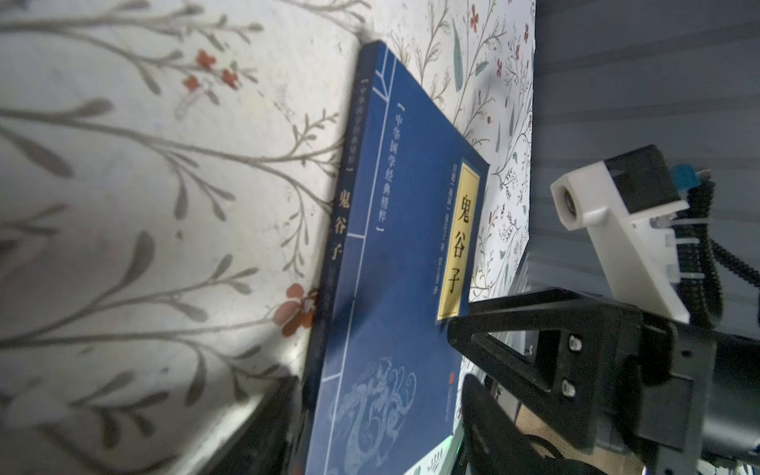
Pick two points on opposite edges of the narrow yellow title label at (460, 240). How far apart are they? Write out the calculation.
Actual size ≈ 8.7 cm
Opposite edges: (450, 316), (471, 169)
Apparent size = √((471 - 450)² + (316 - 169)²) = 148 px
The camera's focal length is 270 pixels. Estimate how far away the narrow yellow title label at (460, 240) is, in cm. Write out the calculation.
Depth = focal length · actual size / apparent size = 270 · 8.7 / 148 = 15.9 cm
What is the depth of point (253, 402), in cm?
8.4
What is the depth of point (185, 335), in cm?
6.6
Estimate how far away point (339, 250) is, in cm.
9.5
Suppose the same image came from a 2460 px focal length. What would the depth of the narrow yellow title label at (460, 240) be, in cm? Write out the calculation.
Depth = focal length · actual size / apparent size = 2460 · 8.7 / 148 = 144.6 cm
